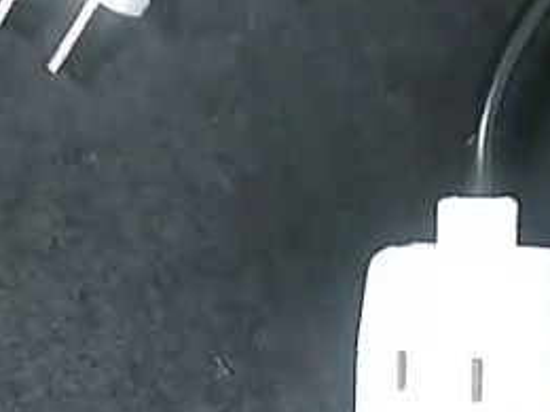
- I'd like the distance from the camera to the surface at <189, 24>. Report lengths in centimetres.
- 16.5 cm.
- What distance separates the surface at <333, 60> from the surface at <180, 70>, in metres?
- 0.026 m.
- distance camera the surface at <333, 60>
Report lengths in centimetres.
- 16.4 cm.
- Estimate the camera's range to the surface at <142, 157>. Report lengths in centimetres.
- 16.5 cm.
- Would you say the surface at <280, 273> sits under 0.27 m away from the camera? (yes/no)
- Yes.
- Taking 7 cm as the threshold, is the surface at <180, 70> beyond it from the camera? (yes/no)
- Yes.
